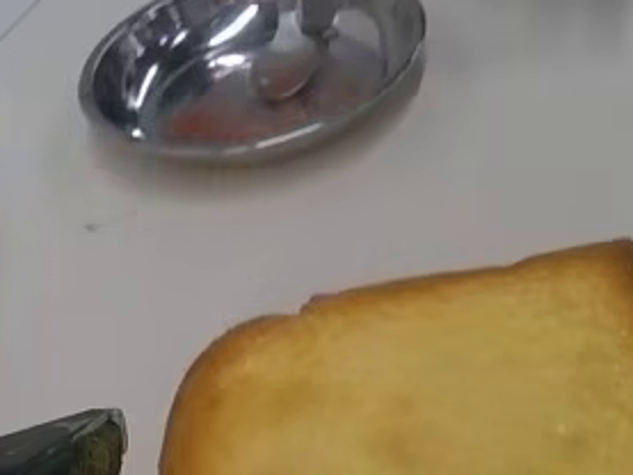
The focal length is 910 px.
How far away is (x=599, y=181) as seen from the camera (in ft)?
1.014

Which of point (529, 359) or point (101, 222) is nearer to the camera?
point (529, 359)

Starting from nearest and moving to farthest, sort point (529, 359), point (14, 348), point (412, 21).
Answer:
point (529, 359) < point (14, 348) < point (412, 21)

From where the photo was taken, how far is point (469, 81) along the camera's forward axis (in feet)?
1.217

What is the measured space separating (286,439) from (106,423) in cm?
13.3

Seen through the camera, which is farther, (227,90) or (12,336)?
(227,90)

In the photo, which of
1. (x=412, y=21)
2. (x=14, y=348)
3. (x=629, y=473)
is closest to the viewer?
(x=629, y=473)

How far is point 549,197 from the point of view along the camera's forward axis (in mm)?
308

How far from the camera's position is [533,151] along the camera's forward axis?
0.328m

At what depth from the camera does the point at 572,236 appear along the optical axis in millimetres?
291

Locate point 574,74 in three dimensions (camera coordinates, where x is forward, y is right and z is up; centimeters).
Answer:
(35.9, 10.0, 6.3)

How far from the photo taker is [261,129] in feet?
1.221

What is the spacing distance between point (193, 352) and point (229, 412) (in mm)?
55

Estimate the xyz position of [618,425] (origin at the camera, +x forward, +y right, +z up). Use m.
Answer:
(0.206, 0.070, -0.044)

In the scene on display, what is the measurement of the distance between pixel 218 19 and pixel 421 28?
0.350ft

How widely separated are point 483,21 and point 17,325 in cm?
23.0

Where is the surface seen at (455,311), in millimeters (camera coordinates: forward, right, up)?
(245, 37, -20)

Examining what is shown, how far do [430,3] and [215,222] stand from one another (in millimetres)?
160

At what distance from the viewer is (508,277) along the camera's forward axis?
25.2 cm

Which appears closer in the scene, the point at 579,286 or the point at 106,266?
the point at 579,286

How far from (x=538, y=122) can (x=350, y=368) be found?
14.7 centimetres

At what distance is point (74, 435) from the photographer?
86 mm

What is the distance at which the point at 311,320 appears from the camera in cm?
25.6
